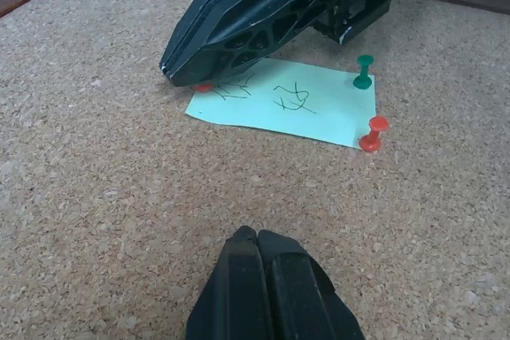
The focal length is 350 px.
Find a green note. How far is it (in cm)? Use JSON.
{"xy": [297, 102], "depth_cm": 14.8}
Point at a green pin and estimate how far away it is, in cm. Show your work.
Position in the image: (363, 72)
Endpoints: (361, 89), (365, 54)
Size in pixels = sqrt((365 - 361)^2 + (89 - 54)^2) = 35 px
Physical size: about 1.4 cm
Distance from the camera = focal length * physical size / size in pixels = 350 * 1.4 / 35 = 14.0 cm
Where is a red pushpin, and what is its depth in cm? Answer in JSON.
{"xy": [203, 87], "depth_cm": 15.0}
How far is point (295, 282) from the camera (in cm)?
6.9
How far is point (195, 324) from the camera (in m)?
0.07
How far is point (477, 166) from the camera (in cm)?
13.1
